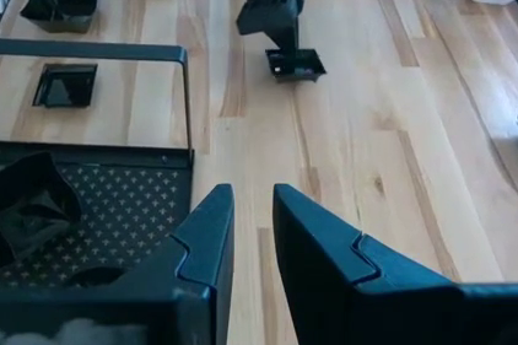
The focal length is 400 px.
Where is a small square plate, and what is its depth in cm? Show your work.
Location: (66, 85)
Edge pixels: (38, 85), (92, 85)
Size in pixels = 92 - 38 = 54 px
True size ≈ 6.1 cm
Distance from the camera = focal length · true size / size in pixels = 400 · 6.1 / 54 = 45.2 cm
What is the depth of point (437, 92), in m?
0.477
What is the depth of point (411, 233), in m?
0.376
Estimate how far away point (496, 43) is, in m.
0.529
